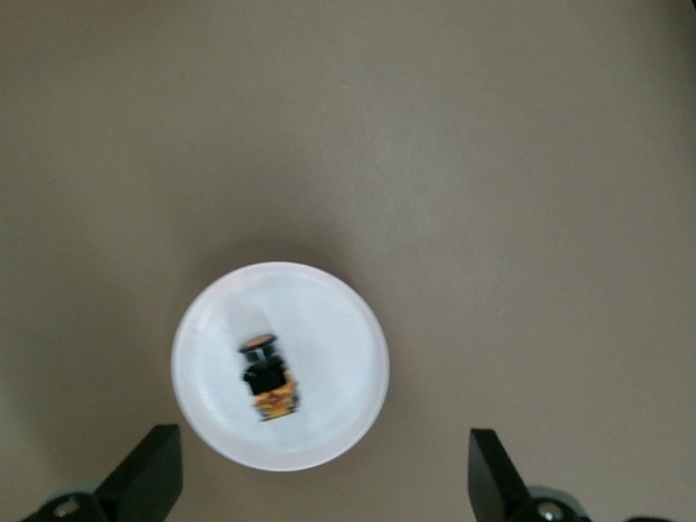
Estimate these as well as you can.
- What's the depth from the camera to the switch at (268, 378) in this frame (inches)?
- 16.4 inches.
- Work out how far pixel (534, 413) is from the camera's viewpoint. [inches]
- 17.3 inches.
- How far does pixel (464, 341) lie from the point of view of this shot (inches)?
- 17.2 inches.
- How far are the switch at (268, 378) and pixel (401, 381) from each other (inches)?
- 4.6 inches.
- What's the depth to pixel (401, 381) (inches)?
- 17.3 inches.
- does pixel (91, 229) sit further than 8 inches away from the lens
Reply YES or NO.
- YES.
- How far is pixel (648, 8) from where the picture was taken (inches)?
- 16.1 inches.
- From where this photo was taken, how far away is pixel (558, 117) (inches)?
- 16.5 inches.
